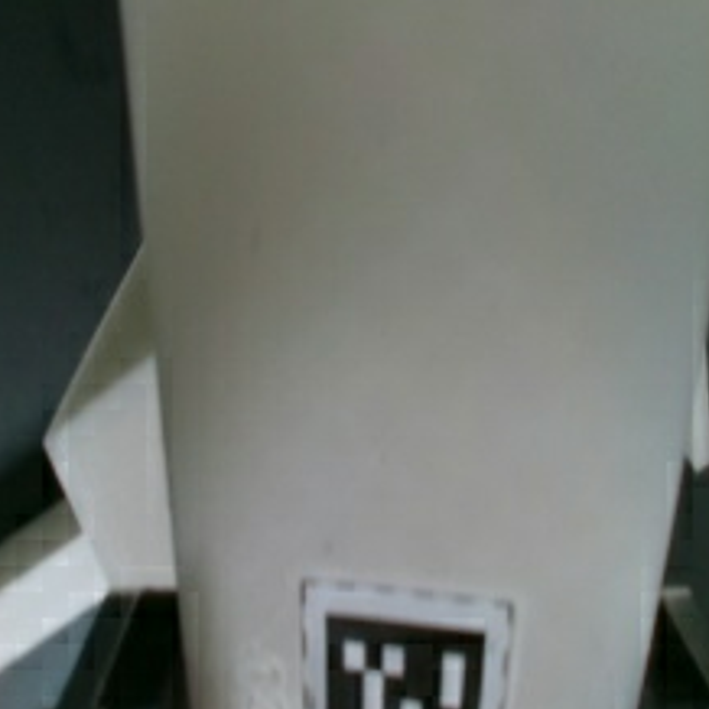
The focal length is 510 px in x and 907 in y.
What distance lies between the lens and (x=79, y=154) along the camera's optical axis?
0.714ft

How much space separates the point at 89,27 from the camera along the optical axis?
20.8 centimetres

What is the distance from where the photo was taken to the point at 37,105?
21.3 cm

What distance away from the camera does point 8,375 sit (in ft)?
0.78

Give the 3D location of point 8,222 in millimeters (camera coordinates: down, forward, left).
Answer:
(-32, 222, 148)

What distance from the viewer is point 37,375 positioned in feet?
0.78

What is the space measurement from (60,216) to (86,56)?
0.04m

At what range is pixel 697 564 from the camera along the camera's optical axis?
286 millimetres

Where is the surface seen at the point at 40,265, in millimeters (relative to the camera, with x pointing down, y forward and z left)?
(-22, 227, 137)

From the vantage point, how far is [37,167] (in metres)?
0.22

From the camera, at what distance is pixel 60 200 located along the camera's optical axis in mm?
221

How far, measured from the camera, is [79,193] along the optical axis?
0.22 metres

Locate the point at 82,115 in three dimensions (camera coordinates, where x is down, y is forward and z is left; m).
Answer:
(-0.056, 0.215, 0.112)
